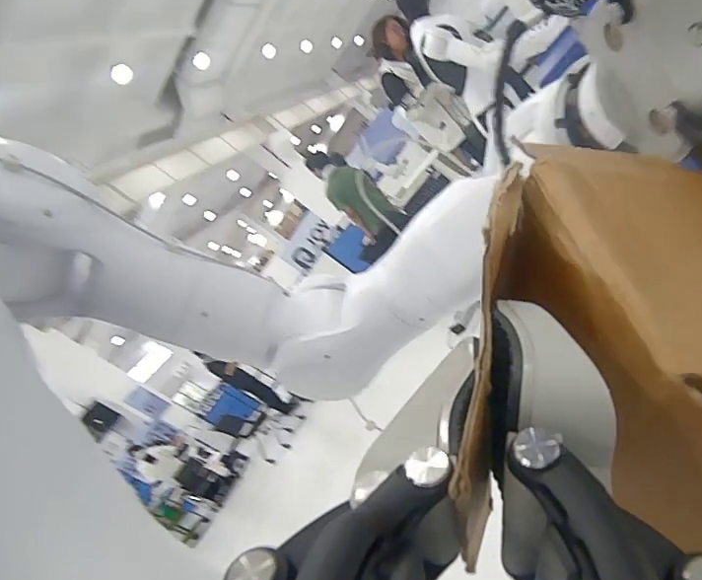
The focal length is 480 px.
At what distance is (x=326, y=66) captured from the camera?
7.439m

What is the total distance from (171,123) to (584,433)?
23.910 ft

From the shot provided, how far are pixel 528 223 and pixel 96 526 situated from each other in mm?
289

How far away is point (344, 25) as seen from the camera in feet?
23.983

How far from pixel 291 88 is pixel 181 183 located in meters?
2.114

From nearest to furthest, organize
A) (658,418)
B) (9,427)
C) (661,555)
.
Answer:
1. (661,555)
2. (658,418)
3. (9,427)

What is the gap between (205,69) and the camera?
653.6 cm

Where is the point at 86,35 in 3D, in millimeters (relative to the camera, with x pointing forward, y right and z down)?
(4909, -2348, -2294)

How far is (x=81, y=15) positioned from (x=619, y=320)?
5.739 meters

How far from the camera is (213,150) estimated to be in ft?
23.021

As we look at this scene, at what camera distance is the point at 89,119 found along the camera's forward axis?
18.646 feet

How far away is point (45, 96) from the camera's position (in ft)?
16.519

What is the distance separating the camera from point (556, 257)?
4.68 inches

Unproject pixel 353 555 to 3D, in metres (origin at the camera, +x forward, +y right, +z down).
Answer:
(0.068, 0.000, 0.039)

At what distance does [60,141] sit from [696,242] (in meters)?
6.405

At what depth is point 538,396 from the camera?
0.291 ft

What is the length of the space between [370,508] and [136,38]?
629.5cm

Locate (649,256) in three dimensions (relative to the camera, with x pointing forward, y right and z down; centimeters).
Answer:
(10.6, 7.5, -0.9)

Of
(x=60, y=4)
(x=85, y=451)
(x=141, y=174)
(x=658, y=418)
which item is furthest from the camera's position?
(x=141, y=174)

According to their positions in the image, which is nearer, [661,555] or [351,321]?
[661,555]

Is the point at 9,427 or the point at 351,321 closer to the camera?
the point at 9,427

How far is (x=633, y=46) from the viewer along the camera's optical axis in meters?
0.164

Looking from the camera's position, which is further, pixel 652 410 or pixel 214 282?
pixel 214 282
